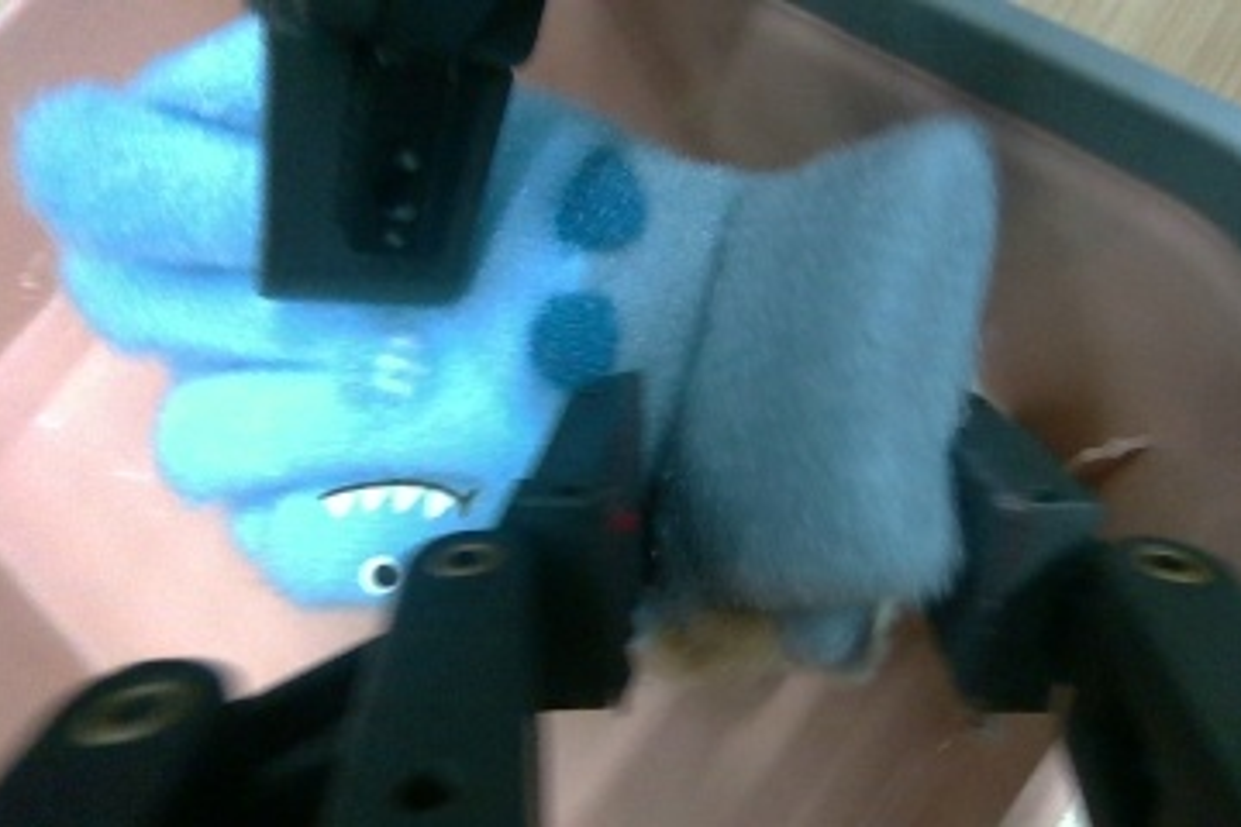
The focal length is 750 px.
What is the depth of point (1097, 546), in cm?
7.1
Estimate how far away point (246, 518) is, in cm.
9.9
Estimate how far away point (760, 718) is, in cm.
14.7
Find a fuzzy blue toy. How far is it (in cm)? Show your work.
Position in the image: (780, 287)
Opposite edges: (67, 288), (965, 392)
Apparent span = sqrt((965 - 67)^2 + (392 - 288)^2) = 904 px
True span: about 10.6 cm
Depth = focal length * true span / apparent span = 750 * 10.6 / 904 = 8.8 cm
